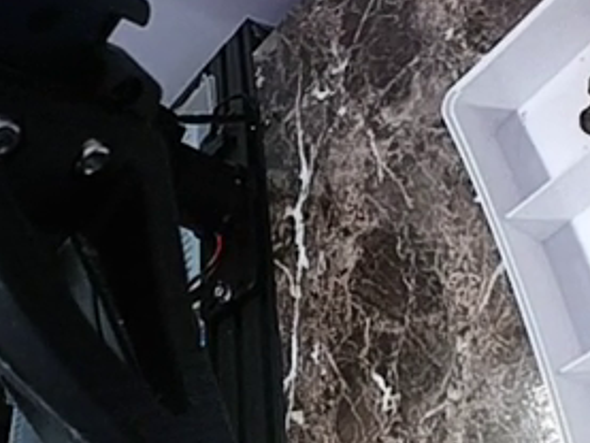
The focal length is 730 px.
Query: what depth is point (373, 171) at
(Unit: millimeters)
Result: 474mm, roughly.
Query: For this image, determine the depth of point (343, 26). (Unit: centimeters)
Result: Estimated at 56.8cm.
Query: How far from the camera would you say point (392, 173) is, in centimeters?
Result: The camera is 45.9cm from point (392, 173).
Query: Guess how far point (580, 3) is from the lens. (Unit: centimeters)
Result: Point (580, 3) sits about 33.7cm away.
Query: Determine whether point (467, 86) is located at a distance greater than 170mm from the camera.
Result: yes
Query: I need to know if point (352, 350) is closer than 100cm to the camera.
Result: yes
